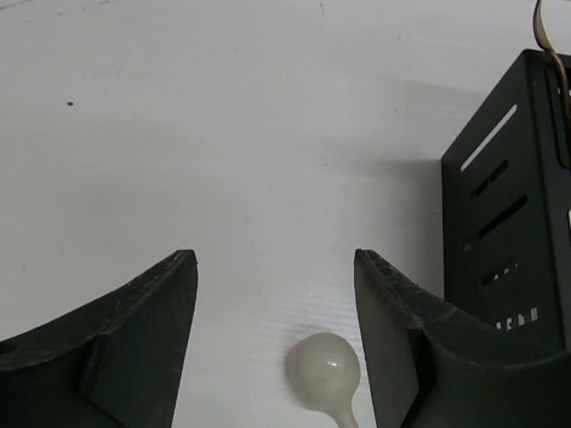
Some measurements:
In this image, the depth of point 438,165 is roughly 39.0 cm.
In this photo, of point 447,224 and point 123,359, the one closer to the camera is point 123,359.
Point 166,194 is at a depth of 35.5 cm.
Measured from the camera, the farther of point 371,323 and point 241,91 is point 241,91.
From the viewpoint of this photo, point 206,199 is 35.7 cm away.
